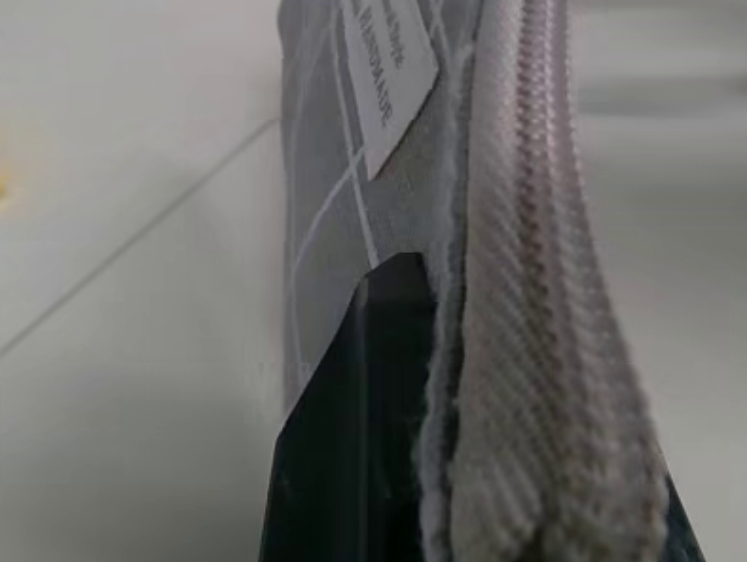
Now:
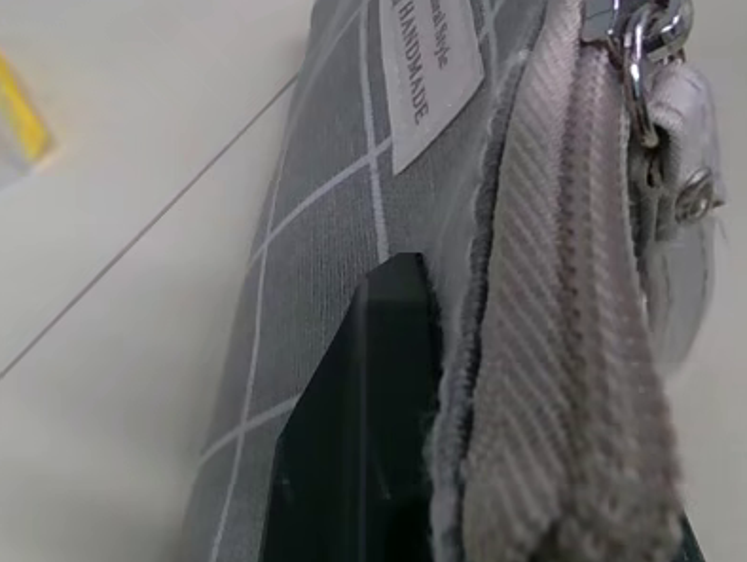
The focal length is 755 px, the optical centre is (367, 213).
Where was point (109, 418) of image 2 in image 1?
[61, 435]
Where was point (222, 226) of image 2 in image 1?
[169, 274]
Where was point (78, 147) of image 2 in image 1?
[29, 196]
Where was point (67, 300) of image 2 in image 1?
[17, 333]
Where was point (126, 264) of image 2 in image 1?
[76, 303]
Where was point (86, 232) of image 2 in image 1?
[36, 273]
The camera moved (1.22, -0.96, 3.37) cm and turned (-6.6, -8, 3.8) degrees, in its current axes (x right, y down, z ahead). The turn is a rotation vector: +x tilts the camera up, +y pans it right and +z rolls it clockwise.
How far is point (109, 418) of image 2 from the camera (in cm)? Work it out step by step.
Match in image 1: (61, 435)
Lens distortion: small
Corrected for the turn = (61, 435) rotated by (6.6, 8, -3.8) degrees = (196, 351)
Disparity in x = 196 - 109 = 87 px
Pixels from centre = 196 - 367 = -171 px
Depth = (focal length * move right - pixels from centre * move ahead) / disparity = (755 * 1.22 - (-171) * 3.37) / 87 = (921.1 - (-576.27)) / 87 = 1497.37 / 87 = 17.2 cm
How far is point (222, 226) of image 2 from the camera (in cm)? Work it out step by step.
Match in image 1: (169, 274)
Lens distortion: small
Corrected for the turn = (169, 274) rotated by (6.6, 8, -3.8) degrees = (280, 196)
Disparity in x = 280 - 222 = 58 px
Pixels from centre = 280 - 367 = -87 px
Depth = (focal length * move right - pixels from centre * move ahead) / disparity = (755 * 1.22 - (-87) * 3.37) / 58 = (921.1 - (-293.19)) / 58 = 1214.29 / 58 = 20.9 cm
